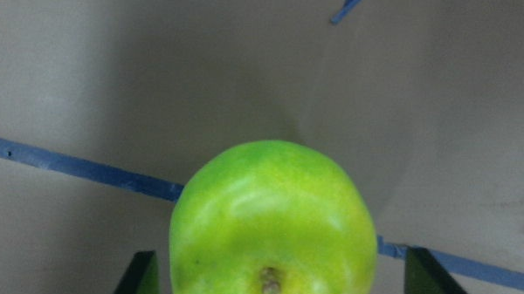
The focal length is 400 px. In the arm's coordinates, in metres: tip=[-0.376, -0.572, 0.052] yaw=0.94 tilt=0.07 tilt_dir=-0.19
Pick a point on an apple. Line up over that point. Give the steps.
Apple: at (272, 234)
Where the gripper would land: (278, 258)
Error right in the picture ≈ -0.004 m
Error up in the picture ≈ 0.021 m
Picture right, in the arm's axes = (cos(yaw), sin(yaw)) = (cos(0.94), sin(0.94)) = (0.590, 0.808)
Picture up, in the arm's axes = (-sin(yaw), cos(yaw)) = (-0.808, 0.590)
Move = error right · picture right + error up · picture up = -0.004 · (0.590, 0.808) + 0.021 · (-0.808, 0.590) = (-0.019, 0.009) m
Goal = tip + move = (-0.376, -0.572) + (-0.019, 0.009) = (-0.395, -0.563) m
Length of the move = √((-0.019)² + 0.009²) = 0.021 m
Lined up before moving (within 0.02 m)? 0.021 ≥ 0.02, so no
